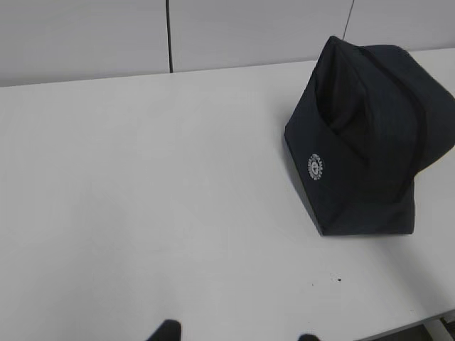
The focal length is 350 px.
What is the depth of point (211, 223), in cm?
43.3
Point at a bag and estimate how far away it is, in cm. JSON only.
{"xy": [372, 121], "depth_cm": 35.1}
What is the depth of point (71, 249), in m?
0.403
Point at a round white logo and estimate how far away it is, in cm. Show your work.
Pixel: (315, 163)
Opposite edges: (315, 154), (315, 180)
Apparent size = 180 - 154 = 26 px
Physical size ≈ 3.2 cm
Distance = focal length * physical size / apparent size = 350 * 3.2 / 26 = 43.1 cm
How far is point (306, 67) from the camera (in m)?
0.638
